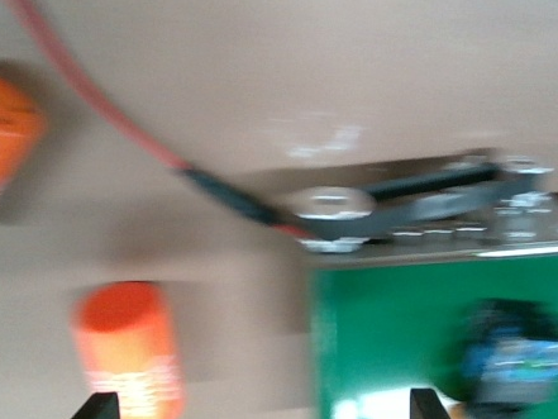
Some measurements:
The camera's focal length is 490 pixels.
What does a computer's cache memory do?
It keeps frequently used data close at hand so the processor can get to it faster.
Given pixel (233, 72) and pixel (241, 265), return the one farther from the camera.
Pixel (241, 265).
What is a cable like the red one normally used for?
Carrying electricity or signals
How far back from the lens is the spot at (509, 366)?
229 millimetres.
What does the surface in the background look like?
It is a plain, smooth surface in a greyish-beige colour.
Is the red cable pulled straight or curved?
Curved
